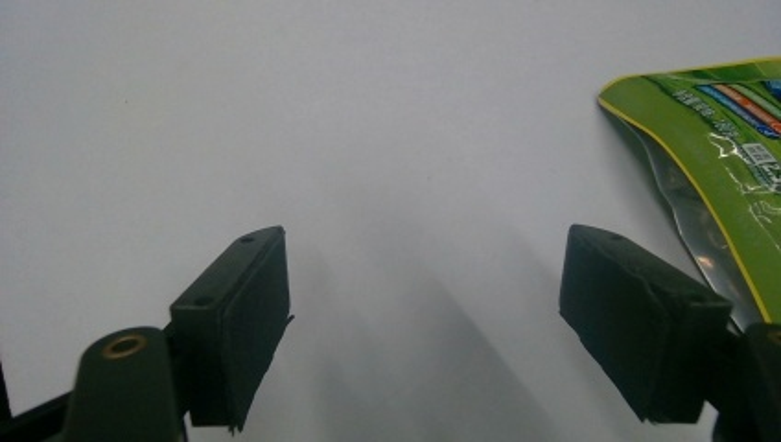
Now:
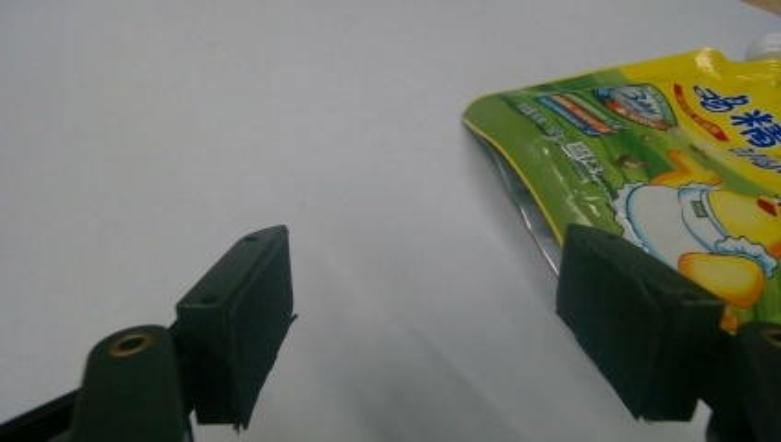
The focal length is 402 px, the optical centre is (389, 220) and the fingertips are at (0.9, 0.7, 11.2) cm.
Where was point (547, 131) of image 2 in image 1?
[717, 126]
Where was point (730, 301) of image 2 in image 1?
out of view
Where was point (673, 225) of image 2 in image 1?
out of view
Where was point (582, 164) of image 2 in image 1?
[763, 170]
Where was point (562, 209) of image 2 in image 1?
[737, 218]
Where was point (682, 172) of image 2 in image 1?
out of view
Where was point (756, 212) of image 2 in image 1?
out of view
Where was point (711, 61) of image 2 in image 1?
out of view
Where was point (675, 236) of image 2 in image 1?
out of view
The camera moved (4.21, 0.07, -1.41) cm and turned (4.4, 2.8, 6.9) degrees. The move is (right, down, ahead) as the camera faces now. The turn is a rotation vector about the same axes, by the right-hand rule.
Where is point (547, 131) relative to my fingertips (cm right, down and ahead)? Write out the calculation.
Same point in image 1: (717, 126)
Lens distortion: small
Corrected for the turn = (717, 126) rotated by (-4.4, -2.8, -6.9) degrees = (669, 126)
Disparity in x = 669 - 547 = 122 px
Pixels from centre = 669 - 389 = 280 px
Depth = (focal length * move right - pixels from centre * move ahead) / disparity = (402 * 4.21 - 280 * (-1.41)) / 122 = (1692.42 - (-394.8)) / 122 = 2087.22 / 122 = 17.1 cm
Right of the camera = (x - centre x) * depth / focal length = (547 - 389) * 17.1 / 402 = 6.7 cm
Down from the camera = (y - centre y) * depth / focal length = (131 - 220) * 17.1 / 402 = -3.8 cm
Offset = (right, down, depth) - fingertips = (6.7, -3.8, 17.1) - (0.9, 0.7, 11.2) = (5.8, -4.5, 5.9) cm
Between the fingers? no
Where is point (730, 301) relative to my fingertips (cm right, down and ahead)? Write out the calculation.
Same point in image 1: out of view, so can't triangulate
Depth by eye ≈ 13.4 cm
Right of the camera = (x - centre x) * depth / focal length = (730 - 389) * 13.4 / 402 = 11.4 cm
Down from the camera = (y - centre y) * depth / focal length = (301 - 220) * 13.4 / 402 = 2.7 cm
Offset = (right, down, depth) - fingertips = (11.4, 2.7, 13.4) - (0.9, 0.7, 11.2) = (10.5, 2.0, 2.2) cm
Between the fingers? no
